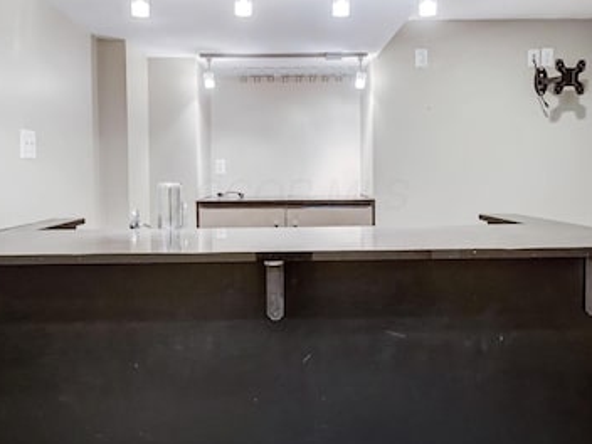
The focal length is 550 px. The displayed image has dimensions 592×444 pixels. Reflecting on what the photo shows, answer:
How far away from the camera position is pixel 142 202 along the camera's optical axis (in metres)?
3.99

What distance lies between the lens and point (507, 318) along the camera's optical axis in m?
1.79

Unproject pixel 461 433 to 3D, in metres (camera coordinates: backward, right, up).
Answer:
(-1.81, 0.54, -0.68)

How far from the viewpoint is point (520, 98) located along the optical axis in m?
3.69

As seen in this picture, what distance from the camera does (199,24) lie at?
3.02 m

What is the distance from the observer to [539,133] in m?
3.69

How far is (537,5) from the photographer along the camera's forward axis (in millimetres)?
3315

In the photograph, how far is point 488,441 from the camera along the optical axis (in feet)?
5.96

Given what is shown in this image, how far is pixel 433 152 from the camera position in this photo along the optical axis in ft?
12.4

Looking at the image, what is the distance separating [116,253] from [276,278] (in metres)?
0.46

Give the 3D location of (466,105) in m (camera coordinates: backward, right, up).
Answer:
(-3.72, 1.17, 0.80)

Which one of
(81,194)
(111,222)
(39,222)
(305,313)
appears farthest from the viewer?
(111,222)

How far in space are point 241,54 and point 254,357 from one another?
2.68 meters

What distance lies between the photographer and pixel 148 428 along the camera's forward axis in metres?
1.79

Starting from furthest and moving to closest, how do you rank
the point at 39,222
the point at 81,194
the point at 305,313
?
the point at 81,194 > the point at 39,222 > the point at 305,313

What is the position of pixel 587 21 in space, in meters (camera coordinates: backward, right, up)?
(-3.62, 1.96, 1.35)

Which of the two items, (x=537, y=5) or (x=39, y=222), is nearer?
(x=39, y=222)

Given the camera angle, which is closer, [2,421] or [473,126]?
[2,421]

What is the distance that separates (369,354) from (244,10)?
4.30ft

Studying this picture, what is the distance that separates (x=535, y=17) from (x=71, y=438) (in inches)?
140

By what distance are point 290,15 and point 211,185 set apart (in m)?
2.39

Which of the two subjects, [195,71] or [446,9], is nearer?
[446,9]

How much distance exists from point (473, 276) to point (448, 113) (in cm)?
223
